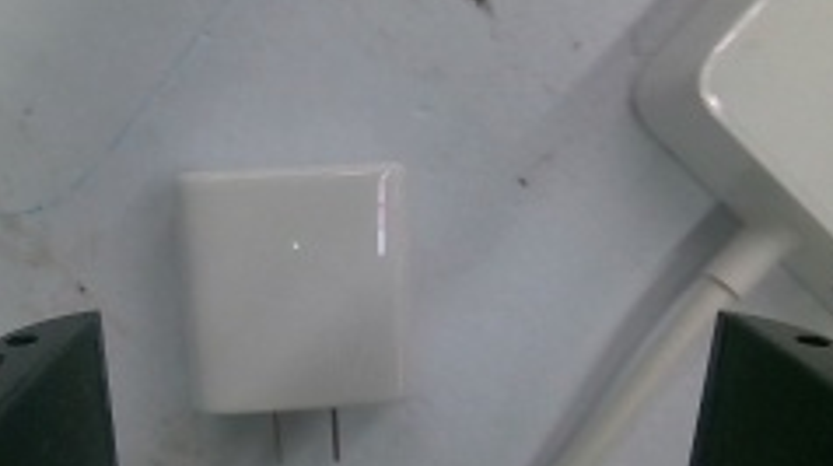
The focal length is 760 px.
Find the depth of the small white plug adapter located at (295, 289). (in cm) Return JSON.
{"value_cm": 14.9}
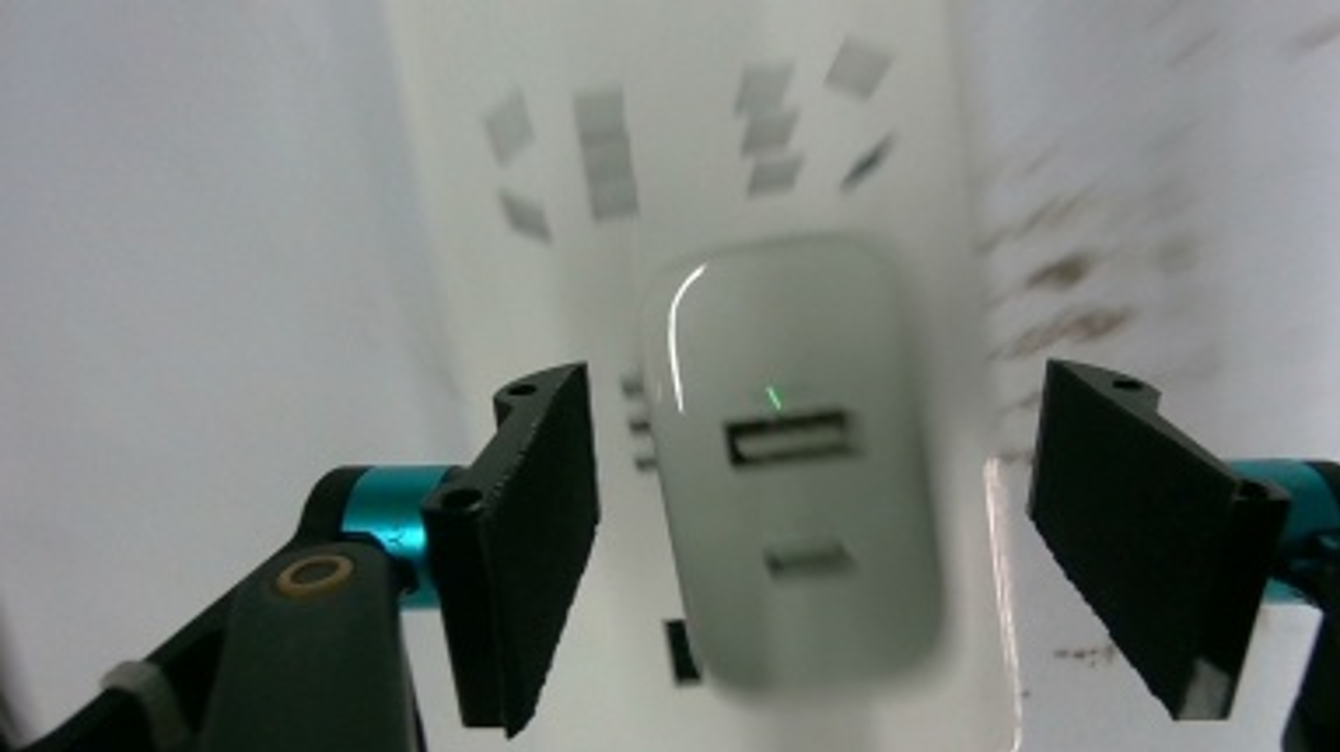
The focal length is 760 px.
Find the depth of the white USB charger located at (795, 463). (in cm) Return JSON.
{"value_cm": 12.6}
